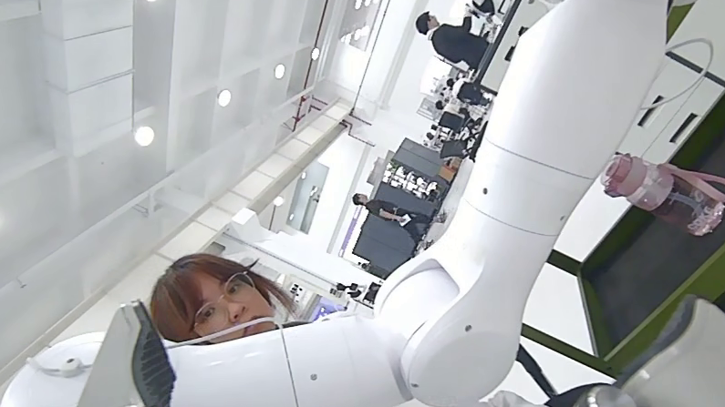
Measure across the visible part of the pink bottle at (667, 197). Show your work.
Actual size ≈ 8.8 cm
Opposite edges: (658, 217), (681, 168)
Apparent size = √((681 − 658)² + (217 − 168)²) = 54 px
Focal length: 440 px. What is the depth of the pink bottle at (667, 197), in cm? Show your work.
Depth = focal length × actual size / apparent size = 440 × 8.8 / 54 = 71.7 cm
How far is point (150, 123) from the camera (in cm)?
485.0
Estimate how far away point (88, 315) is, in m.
4.784
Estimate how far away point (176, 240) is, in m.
5.644
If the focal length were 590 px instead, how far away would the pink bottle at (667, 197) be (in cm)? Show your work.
Depth = focal length × actual size / apparent size = 590 × 8.8 / 54 = 96.1 cm
